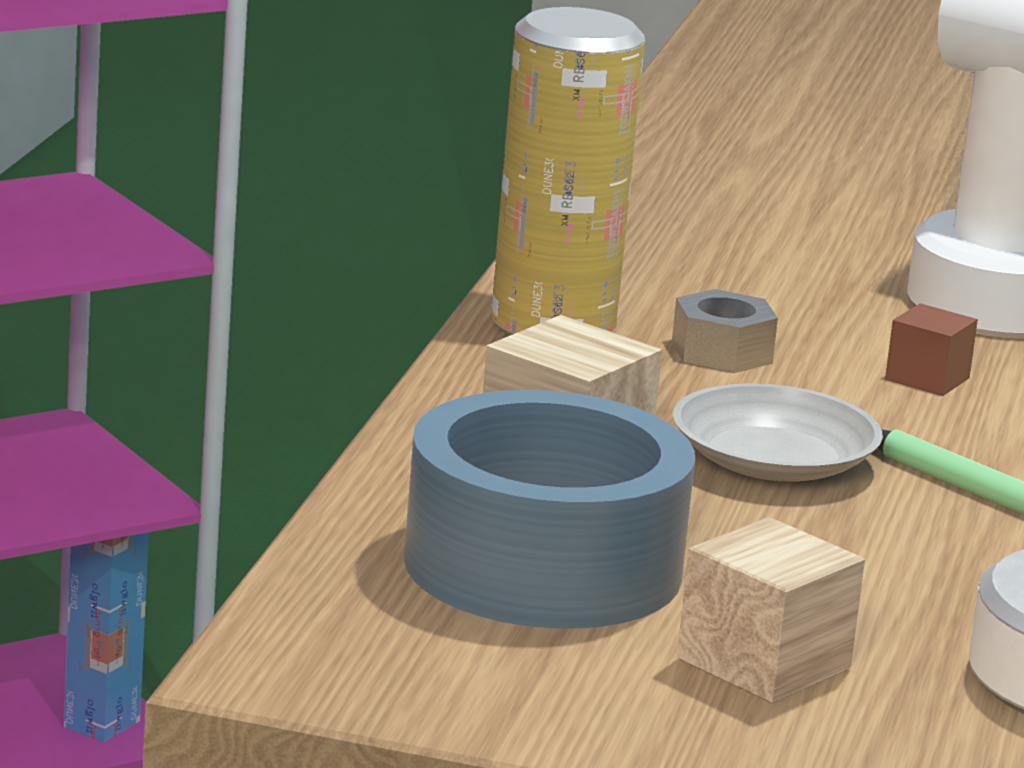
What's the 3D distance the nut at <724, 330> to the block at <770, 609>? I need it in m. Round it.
0.3 m
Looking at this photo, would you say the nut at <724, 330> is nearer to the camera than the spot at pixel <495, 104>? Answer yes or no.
yes
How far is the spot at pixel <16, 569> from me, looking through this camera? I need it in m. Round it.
3.0 m
